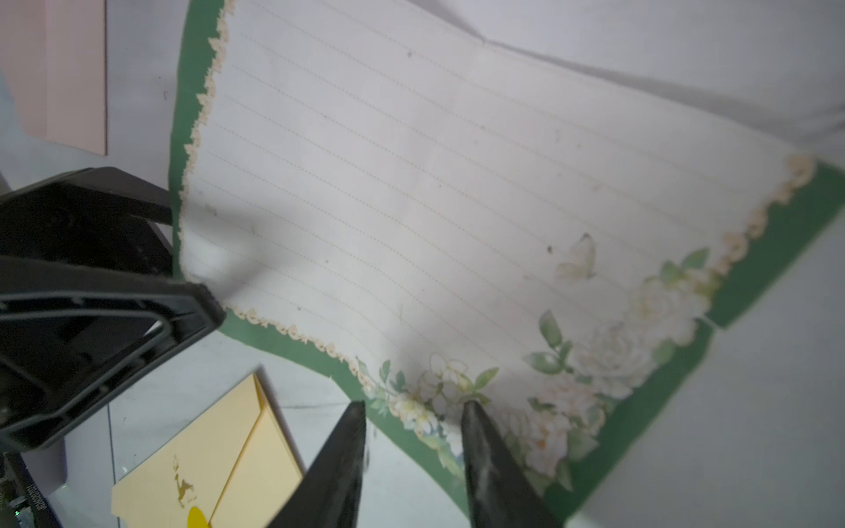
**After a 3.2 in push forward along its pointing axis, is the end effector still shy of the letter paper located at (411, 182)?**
no

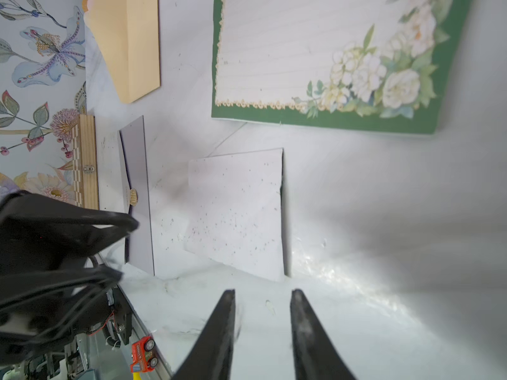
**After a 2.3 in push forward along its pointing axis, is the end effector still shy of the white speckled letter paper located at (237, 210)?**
yes

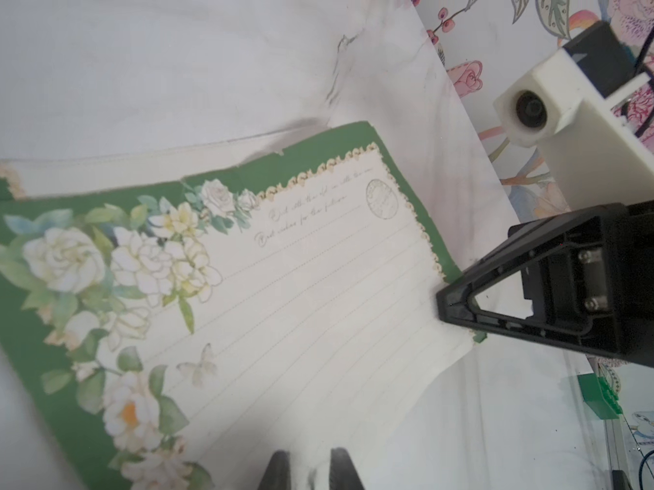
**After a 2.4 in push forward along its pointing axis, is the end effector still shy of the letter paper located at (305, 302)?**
no

